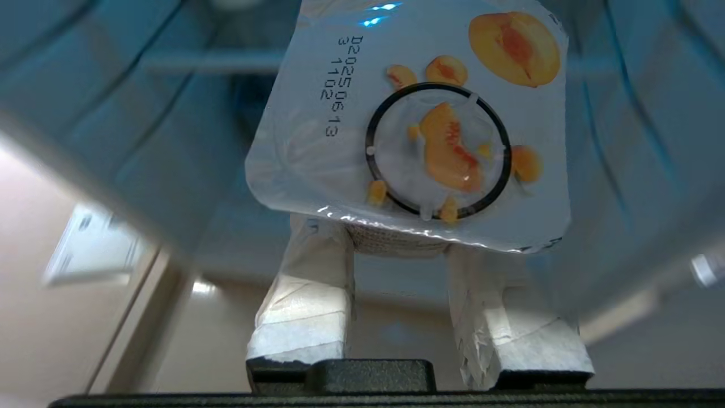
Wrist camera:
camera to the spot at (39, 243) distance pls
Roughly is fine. roughly 0.44 m
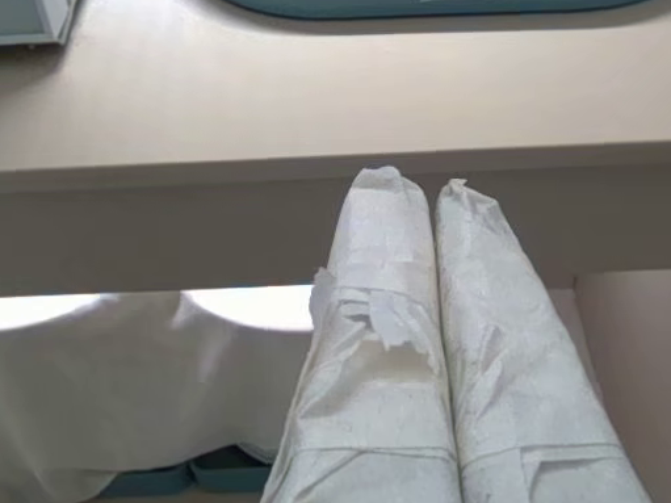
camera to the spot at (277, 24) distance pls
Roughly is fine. roughly 0.51 m
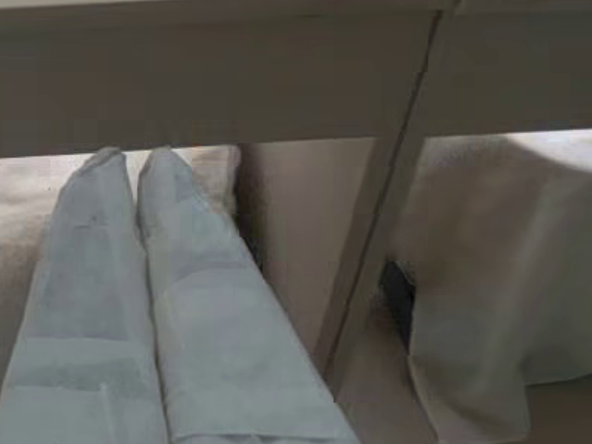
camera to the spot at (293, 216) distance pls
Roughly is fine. roughly 0.74 m
